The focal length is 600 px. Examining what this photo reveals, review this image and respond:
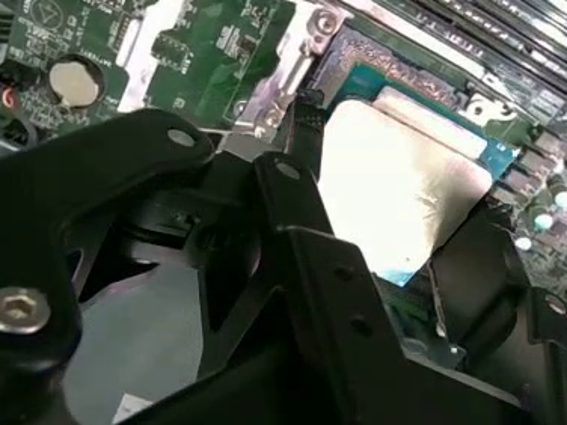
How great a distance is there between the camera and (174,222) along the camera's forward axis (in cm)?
10.5

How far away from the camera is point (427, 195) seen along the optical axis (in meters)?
0.145

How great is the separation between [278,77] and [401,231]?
0.110m

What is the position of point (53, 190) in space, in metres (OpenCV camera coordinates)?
(-0.030, -0.003, 0.082)

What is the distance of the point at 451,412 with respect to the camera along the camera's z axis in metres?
0.080

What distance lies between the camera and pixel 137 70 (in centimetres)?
20.3

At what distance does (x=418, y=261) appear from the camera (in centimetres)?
15.9

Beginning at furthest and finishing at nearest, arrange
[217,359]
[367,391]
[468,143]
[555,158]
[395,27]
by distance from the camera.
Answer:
[555,158]
[395,27]
[468,143]
[217,359]
[367,391]

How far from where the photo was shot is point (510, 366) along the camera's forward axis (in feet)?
0.334

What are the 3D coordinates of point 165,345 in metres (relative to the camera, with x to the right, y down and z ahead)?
(-0.044, 0.051, 0.232)

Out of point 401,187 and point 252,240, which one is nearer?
point 252,240

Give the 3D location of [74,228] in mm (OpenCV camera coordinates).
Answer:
(-27, 2, 81)

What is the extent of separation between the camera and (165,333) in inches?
9.29

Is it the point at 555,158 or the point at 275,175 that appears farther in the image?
the point at 555,158

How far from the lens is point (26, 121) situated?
27.2cm

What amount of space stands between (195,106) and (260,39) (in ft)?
0.136

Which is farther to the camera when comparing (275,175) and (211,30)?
(211,30)

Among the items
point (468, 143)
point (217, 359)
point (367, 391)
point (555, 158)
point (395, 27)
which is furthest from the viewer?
point (555, 158)

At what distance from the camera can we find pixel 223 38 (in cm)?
24.1

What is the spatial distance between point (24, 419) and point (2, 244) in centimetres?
1.9

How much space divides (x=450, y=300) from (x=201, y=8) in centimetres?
15.5

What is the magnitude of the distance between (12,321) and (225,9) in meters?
0.194

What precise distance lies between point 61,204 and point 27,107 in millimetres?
211
